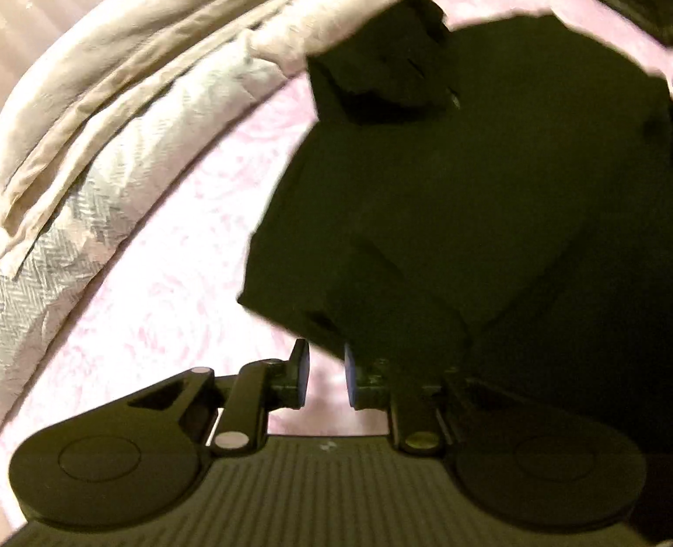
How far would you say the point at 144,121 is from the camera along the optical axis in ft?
0.890

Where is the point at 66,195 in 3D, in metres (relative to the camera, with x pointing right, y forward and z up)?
(-0.295, 0.254, 0.085)

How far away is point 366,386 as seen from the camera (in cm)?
9.7

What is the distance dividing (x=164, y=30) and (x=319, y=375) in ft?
1.262

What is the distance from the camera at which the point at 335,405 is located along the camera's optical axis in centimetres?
21.5

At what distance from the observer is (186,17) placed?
248 millimetres

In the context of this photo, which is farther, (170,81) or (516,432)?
(170,81)

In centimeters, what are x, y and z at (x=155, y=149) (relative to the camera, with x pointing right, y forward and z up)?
(-18.9, 28.4, 13.0)

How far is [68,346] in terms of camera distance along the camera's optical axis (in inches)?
11.68

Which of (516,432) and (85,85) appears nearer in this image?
(516,432)

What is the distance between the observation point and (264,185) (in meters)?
0.311

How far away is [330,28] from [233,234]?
28.1 cm

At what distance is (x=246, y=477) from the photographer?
50 millimetres

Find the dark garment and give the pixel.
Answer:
[444, 207]

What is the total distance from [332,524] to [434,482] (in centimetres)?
2.1

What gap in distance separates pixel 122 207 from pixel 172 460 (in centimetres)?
32.5

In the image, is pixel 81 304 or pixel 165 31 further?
pixel 81 304

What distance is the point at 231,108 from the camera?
1.001 ft
